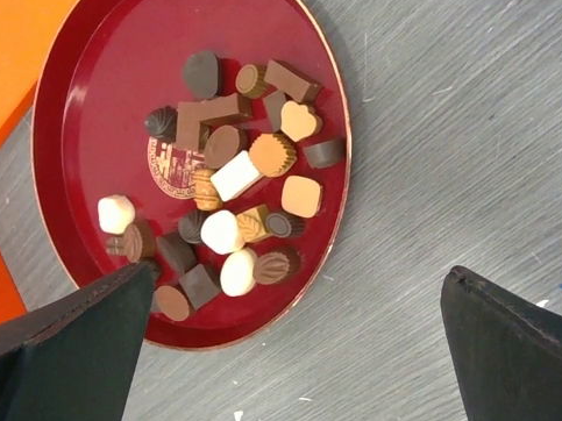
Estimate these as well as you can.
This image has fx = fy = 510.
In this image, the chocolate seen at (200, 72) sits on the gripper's left.
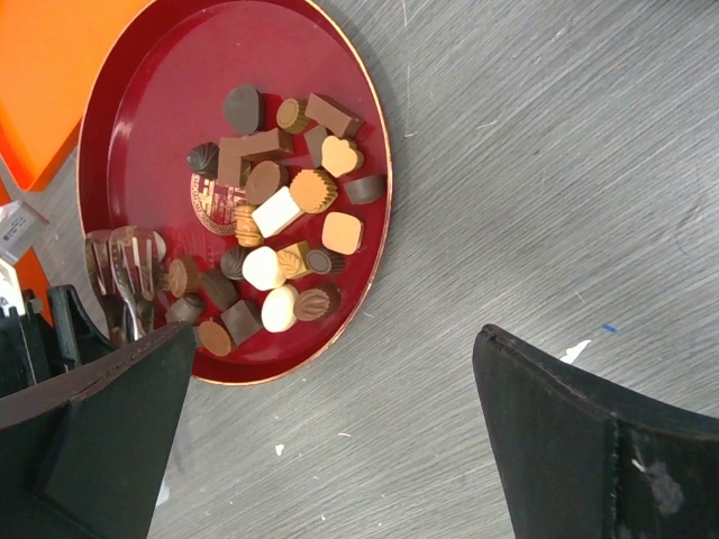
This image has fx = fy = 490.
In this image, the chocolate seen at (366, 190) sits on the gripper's right.
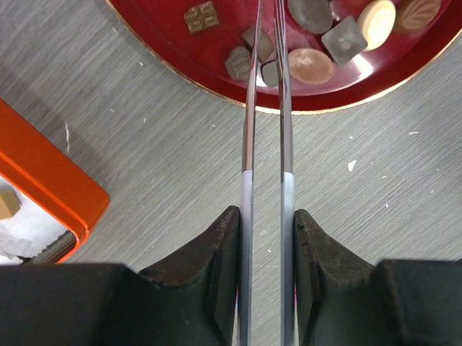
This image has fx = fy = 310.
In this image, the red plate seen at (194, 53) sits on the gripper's left.
